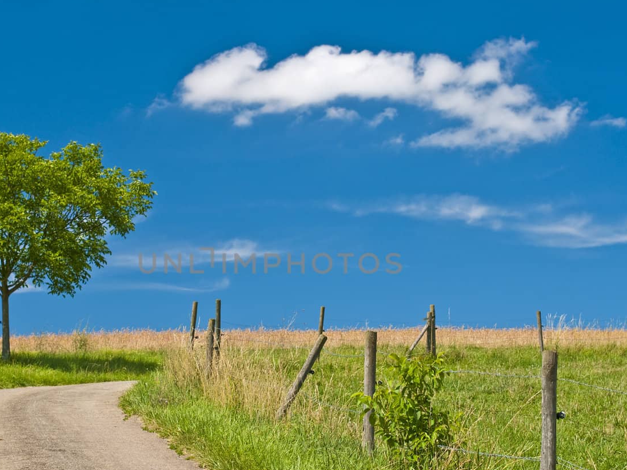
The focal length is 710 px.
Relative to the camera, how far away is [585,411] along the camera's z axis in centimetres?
1650

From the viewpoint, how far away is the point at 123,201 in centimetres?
3175

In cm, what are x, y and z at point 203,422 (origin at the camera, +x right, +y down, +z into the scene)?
(-166, 284, 1065)

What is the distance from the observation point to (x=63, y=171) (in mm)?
31132

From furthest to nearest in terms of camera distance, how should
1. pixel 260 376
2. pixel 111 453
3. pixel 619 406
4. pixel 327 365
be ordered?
pixel 327 365
pixel 619 406
pixel 260 376
pixel 111 453

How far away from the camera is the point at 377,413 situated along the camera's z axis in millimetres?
8112

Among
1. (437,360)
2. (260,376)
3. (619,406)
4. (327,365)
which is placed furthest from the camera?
(327,365)

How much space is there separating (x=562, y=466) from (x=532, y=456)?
101 cm

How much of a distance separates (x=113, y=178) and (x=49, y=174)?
113 inches

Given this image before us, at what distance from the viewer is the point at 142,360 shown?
1225 inches

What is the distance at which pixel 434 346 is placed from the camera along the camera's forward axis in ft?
87.6

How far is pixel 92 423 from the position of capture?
42.2ft

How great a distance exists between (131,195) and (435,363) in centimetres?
2632

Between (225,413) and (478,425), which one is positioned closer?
(225,413)

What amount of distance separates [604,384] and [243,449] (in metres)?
15.7

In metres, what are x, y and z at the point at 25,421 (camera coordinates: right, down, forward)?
(-5.40, 3.49, 12.96)

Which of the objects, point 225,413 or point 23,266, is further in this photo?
point 23,266

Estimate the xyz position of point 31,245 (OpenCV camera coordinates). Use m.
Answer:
(-11.66, 0.45, 28.86)

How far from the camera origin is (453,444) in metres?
8.04

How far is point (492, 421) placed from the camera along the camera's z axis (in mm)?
13034

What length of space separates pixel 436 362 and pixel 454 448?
3.11 feet

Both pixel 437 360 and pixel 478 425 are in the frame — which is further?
pixel 478 425

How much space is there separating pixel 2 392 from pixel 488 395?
1295 cm
